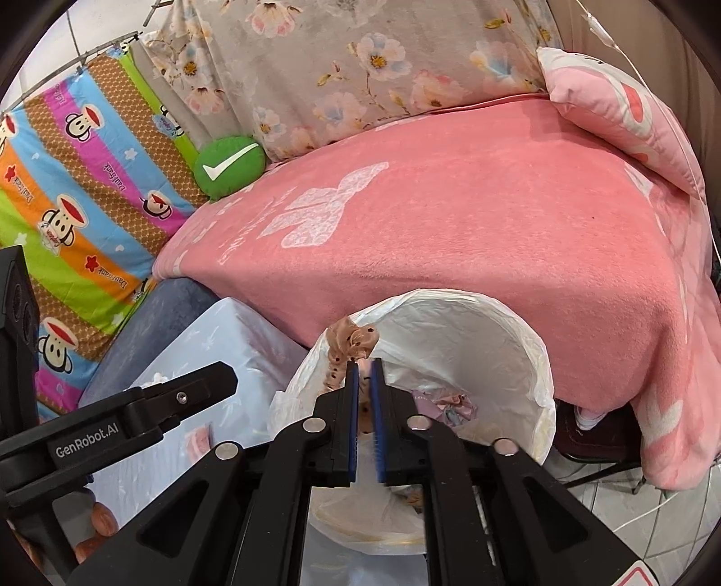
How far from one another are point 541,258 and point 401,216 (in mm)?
202

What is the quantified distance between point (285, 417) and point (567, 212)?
37.7cm

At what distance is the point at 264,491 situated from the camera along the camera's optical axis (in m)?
0.052

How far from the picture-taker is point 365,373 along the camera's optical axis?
0.385 ft

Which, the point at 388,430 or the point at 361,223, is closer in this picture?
the point at 388,430

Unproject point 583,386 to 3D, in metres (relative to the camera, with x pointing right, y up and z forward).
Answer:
(0.281, -0.106, 0.262)

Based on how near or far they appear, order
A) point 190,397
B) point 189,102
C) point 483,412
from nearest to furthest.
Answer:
point 190,397, point 483,412, point 189,102

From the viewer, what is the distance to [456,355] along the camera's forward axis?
13.39 inches

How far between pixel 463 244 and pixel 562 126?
1.361ft

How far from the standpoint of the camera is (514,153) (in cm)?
36.3

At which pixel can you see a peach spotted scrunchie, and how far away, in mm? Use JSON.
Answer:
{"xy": [352, 344], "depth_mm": 145}

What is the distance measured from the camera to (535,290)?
0.232 metres

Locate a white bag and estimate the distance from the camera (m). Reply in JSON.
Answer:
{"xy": [495, 311], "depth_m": 0.239}

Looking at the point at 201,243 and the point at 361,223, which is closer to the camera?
the point at 361,223

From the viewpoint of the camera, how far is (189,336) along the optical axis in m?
0.494

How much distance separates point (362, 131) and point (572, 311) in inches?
36.85

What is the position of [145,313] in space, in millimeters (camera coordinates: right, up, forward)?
(-804, -37, 808)

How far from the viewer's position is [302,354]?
547 millimetres

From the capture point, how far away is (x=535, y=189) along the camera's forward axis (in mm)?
288
